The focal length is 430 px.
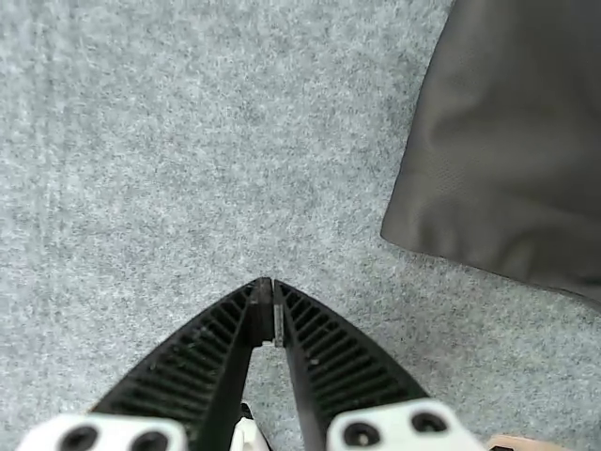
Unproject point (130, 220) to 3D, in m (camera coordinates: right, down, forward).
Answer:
(-0.080, 0.000, 0.216)

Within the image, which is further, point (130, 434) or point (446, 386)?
point (446, 386)

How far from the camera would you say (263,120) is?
0.20 m

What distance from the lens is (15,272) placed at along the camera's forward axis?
0.23 m

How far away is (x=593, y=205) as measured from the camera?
21.5cm

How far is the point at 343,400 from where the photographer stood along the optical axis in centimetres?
8.4

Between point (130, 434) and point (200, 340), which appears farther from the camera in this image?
point (200, 340)

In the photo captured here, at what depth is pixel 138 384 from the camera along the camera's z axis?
8.6 cm

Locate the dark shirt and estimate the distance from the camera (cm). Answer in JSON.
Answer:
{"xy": [516, 141], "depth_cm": 20.2}

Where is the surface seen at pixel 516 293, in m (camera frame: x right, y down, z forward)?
(0.124, 0.039, 0.234)

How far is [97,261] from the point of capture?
0.22 m

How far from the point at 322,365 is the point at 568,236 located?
0.19m

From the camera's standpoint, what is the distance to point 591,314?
0.24 m

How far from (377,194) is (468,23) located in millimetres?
83

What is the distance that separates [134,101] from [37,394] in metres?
0.19

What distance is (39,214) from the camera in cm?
21.4

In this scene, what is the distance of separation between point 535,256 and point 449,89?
0.10m
